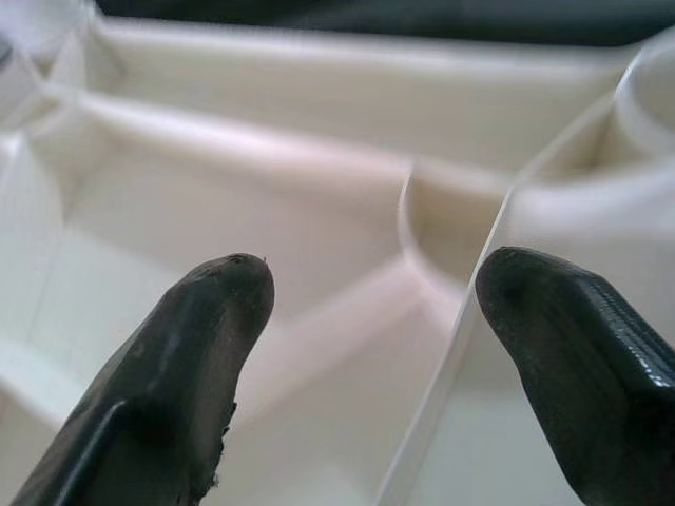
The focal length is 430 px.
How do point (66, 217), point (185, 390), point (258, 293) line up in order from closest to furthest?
point (185, 390)
point (258, 293)
point (66, 217)

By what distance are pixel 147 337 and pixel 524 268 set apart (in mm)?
67

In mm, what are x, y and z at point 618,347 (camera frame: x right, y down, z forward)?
(39, 13, 60)

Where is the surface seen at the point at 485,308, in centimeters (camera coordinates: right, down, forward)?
(3.2, 1.2, 9.4)

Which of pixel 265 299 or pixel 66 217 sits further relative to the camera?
pixel 66 217

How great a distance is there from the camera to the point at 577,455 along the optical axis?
68 millimetres

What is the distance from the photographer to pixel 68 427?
59mm

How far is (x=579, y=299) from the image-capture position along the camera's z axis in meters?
0.069

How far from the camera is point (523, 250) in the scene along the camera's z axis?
0.088 metres

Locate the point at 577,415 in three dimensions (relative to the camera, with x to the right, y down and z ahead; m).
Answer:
(0.037, 0.026, 0.068)

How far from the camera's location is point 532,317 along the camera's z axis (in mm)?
79

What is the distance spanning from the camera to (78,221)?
21.3cm

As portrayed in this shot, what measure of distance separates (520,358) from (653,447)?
0.033 metres

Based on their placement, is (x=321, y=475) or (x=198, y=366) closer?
(x=198, y=366)

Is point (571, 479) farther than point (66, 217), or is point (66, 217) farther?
point (66, 217)

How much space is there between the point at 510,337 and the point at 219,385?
58 mm

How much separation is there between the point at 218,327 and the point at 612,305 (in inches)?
2.45

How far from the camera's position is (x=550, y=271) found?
3.01 inches

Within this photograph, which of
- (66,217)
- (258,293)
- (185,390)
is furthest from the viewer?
(66,217)

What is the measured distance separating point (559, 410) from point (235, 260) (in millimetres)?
68

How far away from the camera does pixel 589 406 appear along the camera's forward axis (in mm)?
65

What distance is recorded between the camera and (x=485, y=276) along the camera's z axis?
0.093 m

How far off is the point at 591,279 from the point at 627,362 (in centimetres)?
1.7
